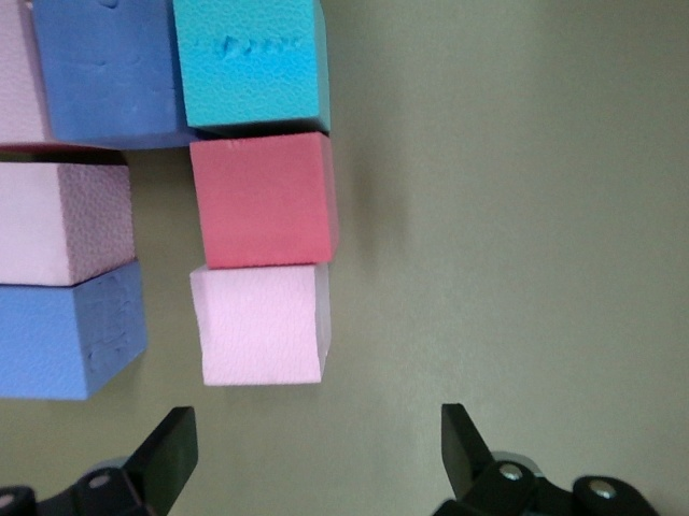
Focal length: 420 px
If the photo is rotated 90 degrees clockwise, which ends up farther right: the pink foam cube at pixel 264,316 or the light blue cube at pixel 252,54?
the light blue cube
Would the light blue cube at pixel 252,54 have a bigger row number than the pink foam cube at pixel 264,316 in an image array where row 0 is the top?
no
